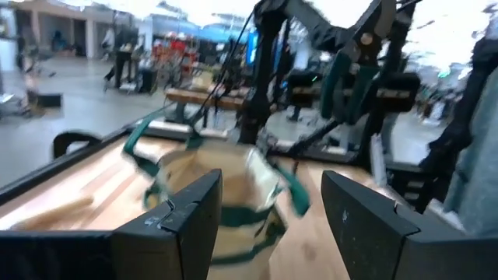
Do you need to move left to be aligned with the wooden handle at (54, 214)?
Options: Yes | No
Yes
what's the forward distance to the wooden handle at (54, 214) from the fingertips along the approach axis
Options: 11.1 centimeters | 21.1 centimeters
21.1 centimeters
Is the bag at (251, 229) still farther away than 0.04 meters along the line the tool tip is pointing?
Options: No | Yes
Yes
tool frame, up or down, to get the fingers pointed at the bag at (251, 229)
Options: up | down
down
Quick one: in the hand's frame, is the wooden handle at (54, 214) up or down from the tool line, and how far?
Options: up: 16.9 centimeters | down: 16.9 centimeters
down: 16.9 centimeters
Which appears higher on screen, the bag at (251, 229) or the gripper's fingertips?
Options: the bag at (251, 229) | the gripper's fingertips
the gripper's fingertips
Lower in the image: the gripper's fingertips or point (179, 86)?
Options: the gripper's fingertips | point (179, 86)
the gripper's fingertips
